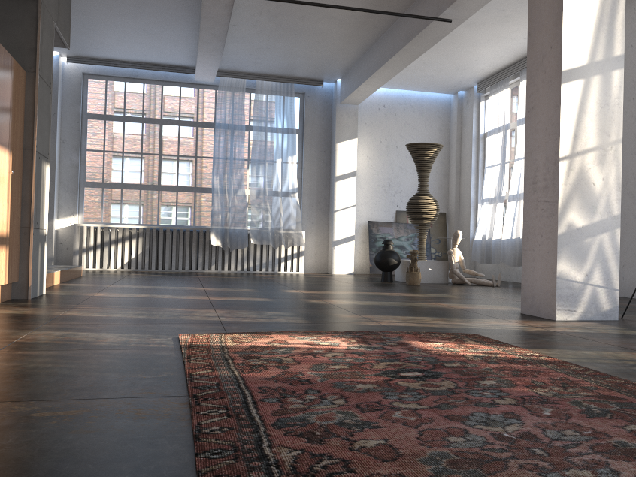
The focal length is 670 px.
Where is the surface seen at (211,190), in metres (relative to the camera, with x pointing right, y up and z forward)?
(-2.11, 0.96, 13.48)

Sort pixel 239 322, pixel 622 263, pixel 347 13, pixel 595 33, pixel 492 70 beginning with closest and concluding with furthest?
pixel 239 322
pixel 595 33
pixel 622 263
pixel 347 13
pixel 492 70

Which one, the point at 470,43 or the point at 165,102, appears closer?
the point at 470,43

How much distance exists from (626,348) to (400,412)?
2.21 meters

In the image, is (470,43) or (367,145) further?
(367,145)

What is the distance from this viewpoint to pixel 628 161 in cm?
833

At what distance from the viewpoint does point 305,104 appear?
13902 mm

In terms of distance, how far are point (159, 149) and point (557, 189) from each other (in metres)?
9.58

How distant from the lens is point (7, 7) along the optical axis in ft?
20.3

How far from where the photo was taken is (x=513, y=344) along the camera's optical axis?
12.4 ft

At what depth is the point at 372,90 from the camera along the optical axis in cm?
1227

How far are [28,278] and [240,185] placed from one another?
24.1ft

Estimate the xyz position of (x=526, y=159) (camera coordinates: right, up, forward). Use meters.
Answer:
(1.84, 0.70, 5.76)

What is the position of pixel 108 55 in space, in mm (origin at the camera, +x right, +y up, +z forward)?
(-3832, 3369, 12565)

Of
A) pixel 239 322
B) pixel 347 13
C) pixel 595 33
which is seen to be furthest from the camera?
pixel 347 13

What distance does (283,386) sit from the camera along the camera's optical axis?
2.49 m

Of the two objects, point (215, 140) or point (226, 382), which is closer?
point (226, 382)

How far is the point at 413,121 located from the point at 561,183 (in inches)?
369

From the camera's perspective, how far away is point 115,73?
43.2 ft

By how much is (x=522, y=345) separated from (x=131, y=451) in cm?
259

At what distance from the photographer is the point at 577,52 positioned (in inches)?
208

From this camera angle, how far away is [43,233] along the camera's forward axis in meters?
6.72

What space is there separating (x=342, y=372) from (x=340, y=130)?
1125cm
